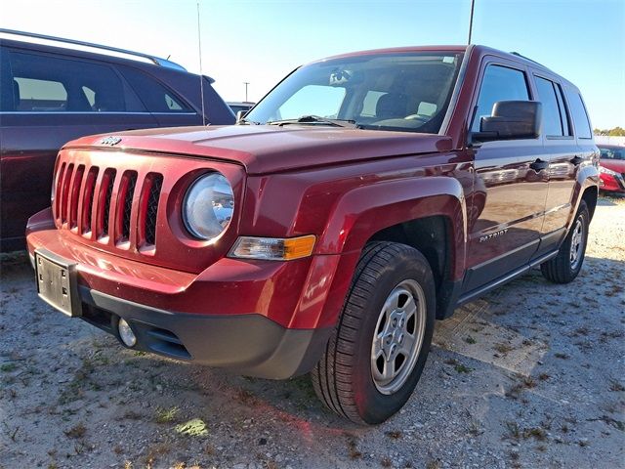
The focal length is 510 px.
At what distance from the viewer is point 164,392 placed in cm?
262

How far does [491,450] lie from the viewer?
230 centimetres

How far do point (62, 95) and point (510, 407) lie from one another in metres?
4.21

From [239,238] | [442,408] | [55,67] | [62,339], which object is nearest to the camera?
[239,238]

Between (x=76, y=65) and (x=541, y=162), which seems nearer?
(x=541, y=162)

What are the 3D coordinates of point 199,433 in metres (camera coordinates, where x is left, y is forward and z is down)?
(0.51, 2.30, 0.90)

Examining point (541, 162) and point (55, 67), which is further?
point (55, 67)

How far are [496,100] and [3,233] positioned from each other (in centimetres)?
376

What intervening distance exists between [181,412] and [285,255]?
113cm

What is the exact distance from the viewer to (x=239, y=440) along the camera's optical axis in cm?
227

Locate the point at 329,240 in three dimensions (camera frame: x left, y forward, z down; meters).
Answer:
(-0.07, 1.93, 0.02)

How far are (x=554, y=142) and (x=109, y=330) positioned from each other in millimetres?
3506

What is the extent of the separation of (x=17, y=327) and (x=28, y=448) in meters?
1.42

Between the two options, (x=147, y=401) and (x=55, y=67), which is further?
(x=55, y=67)

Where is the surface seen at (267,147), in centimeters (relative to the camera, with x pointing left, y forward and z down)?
(18, 200, -35)

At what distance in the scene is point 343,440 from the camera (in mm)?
2324

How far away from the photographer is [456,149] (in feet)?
8.93

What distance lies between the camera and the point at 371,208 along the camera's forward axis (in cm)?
208

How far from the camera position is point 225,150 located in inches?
76.3

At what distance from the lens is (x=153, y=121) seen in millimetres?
4637

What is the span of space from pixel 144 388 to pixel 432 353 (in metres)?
1.76

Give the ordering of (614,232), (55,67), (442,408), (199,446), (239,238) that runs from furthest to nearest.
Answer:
(614,232)
(55,67)
(442,408)
(199,446)
(239,238)

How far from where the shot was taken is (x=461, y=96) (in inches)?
113
